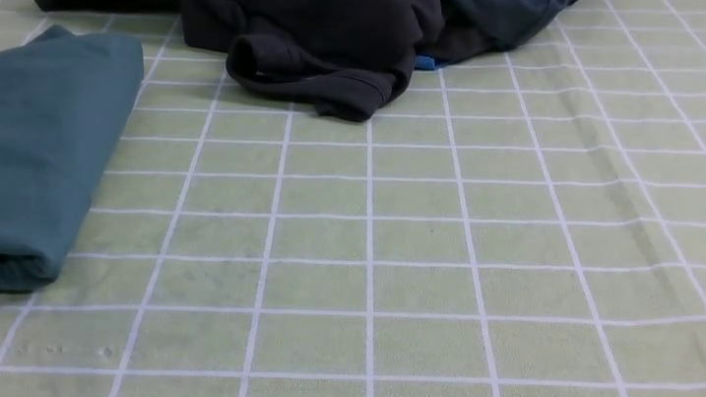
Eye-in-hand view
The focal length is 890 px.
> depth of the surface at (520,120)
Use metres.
0.552 metres
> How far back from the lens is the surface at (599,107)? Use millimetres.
567 millimetres
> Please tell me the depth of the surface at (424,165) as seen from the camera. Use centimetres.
50.1 centimetres
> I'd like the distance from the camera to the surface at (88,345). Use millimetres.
367 millimetres
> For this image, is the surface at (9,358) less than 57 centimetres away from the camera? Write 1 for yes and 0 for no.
1
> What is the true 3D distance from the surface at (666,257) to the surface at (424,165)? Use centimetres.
14.0 centimetres
